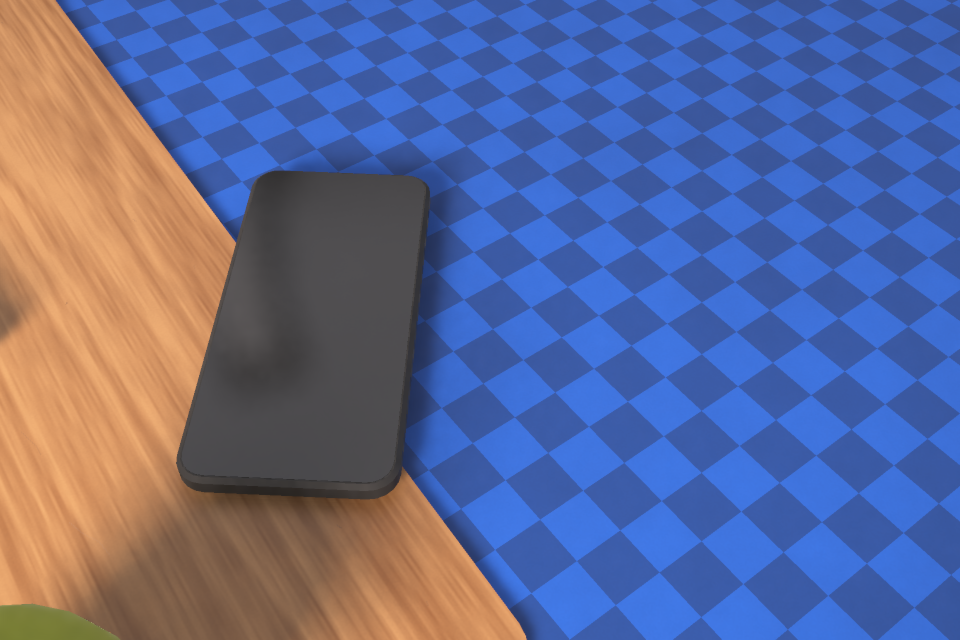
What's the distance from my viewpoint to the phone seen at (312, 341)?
The phone seen at (312, 341) sits about 34.8 cm away.
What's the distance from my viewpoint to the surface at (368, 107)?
The surface at (368, 107) sits about 44.9 cm away.
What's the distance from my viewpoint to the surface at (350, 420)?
The surface at (350, 420) sits about 32.7 cm away.
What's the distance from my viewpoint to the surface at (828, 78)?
The surface at (828, 78) sits about 46.9 cm away.
